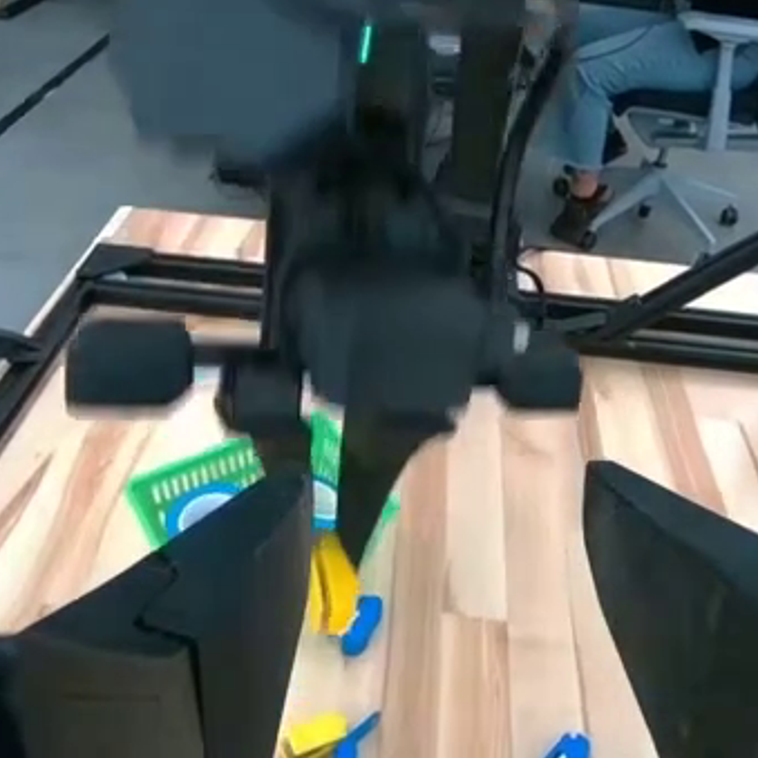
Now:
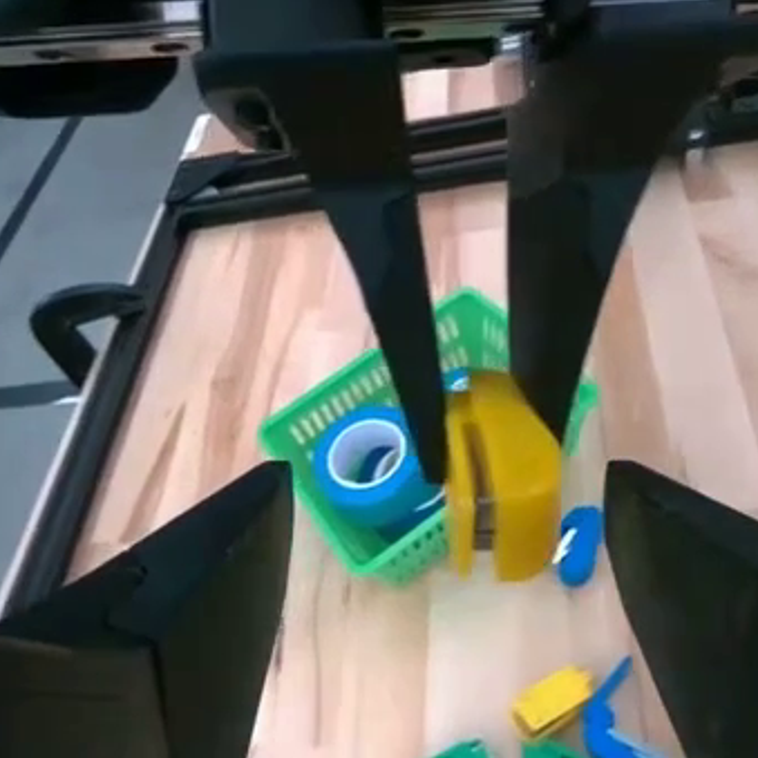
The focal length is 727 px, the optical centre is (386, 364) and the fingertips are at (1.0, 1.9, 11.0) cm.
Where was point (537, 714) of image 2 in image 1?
[301, 743]
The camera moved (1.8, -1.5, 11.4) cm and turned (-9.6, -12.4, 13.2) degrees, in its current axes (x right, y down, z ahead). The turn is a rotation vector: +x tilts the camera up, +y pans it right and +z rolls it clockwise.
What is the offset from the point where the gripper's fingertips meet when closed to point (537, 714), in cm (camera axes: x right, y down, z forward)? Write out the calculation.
Same point in image 1: (301, 743)
Lens distortion: small
With the camera's turn undone = (301, 743) rotated by (9.6, 12.4, -13.2) degrees = (529, 594)
Disparity in y = 594 - 714 = -120 px
Pixels from centre = 594 - 364 = 230 px
Depth = (focal length × move down - pixels from centre × move ahead) / disparity = (727 × (-1.5) - 230 × 11.4) / (-120) = (-1090.5 - 2622) / (-120) = -3712.5 / (-120) = 30.9 cm
Right of the camera = (x - centre x) × depth / focal length = (537 - 386) × 30.9 / 727 = 6.4 cm
Down from the camera = (y - centre y) × depth / focal length = (714 - 364) × 30.9 / 727 = 14.9 cm
Offset = (right, down, depth) - fingertips = (6.4, 14.9, 30.9) - (1.0, 1.9, 11.0) = (5.4, 13.0, 19.9) cm
Between the fingers? no
